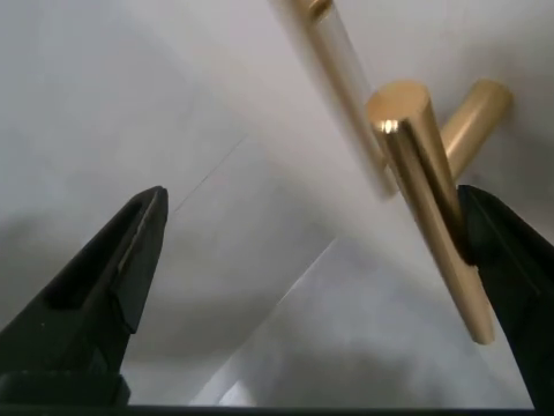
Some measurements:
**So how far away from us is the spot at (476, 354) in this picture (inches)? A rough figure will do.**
Approx. 25in

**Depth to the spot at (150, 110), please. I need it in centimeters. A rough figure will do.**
Approx. 50cm

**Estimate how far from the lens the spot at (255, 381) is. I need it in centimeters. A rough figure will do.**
Approx. 83cm

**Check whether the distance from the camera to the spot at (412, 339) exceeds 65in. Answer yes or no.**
No

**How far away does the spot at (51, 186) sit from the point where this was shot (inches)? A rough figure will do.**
Approx. 20in

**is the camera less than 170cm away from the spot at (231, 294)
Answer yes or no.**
Yes

